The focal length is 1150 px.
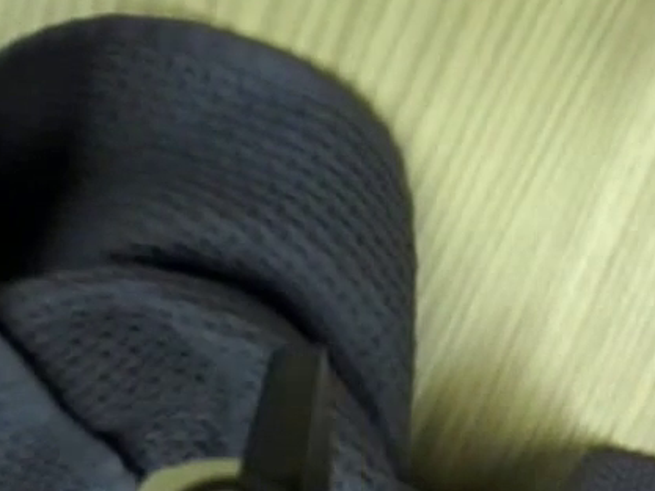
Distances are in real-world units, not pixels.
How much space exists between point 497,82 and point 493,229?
36 millimetres

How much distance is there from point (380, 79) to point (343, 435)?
0.280ft

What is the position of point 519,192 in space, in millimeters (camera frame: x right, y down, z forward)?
(47, -13, 277)

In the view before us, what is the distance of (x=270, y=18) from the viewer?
0.27 m

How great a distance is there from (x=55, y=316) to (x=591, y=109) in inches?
5.12

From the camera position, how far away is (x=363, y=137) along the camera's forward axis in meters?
0.27

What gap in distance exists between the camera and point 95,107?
267 millimetres

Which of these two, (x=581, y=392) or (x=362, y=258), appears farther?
(x=581, y=392)

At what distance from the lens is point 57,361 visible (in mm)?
250

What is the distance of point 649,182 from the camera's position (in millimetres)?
273

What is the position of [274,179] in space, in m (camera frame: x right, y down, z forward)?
(-0.011, -0.015, 0.257)

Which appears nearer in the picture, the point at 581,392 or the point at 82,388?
the point at 82,388

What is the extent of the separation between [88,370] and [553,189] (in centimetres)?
11.6

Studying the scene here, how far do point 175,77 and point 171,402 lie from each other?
0.07 metres

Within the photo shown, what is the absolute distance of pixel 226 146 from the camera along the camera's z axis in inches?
10.41

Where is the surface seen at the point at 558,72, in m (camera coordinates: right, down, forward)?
(0.054, -0.041, 0.268)

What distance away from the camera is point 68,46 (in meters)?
0.26

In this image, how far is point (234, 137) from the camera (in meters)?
0.27

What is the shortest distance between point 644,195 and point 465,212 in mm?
44

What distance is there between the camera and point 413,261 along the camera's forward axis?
270 mm
